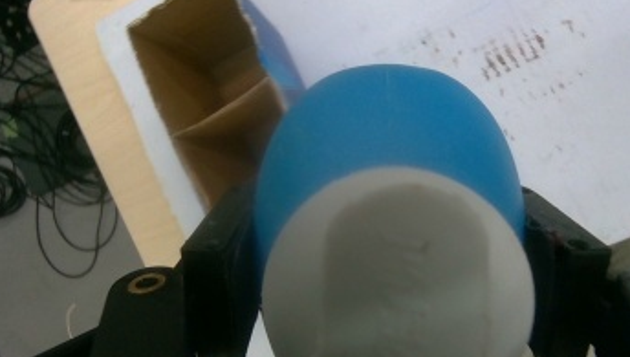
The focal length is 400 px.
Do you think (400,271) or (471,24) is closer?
(400,271)

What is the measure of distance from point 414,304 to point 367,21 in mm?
433

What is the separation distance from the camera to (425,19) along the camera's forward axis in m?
0.43

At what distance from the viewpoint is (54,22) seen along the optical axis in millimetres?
539

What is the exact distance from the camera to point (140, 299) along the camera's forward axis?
68mm

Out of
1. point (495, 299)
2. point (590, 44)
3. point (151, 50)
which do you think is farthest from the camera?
point (590, 44)

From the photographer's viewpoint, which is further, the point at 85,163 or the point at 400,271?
the point at 85,163

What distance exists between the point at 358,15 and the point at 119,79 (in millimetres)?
315

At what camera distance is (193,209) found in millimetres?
522

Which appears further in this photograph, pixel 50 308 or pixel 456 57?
pixel 50 308

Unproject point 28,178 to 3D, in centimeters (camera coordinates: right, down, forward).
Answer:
(-93.2, 0.0, 133.2)

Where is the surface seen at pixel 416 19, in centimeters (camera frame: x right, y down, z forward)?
(11.3, -17.7, 43.4)

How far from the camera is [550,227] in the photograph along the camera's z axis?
0.260ft

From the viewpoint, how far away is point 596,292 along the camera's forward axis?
0.07 metres

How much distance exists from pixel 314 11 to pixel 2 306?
5.359ft

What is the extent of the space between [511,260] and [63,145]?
1.48 m

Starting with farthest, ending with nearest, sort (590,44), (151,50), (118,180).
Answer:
1. (118,180)
2. (590,44)
3. (151,50)

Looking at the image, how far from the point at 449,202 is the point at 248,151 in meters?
0.39

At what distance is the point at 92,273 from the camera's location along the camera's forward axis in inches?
54.37

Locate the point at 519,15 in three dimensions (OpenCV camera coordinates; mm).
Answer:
(222, -177, 416)

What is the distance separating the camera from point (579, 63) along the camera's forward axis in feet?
1.34

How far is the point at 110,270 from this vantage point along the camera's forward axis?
1366 millimetres
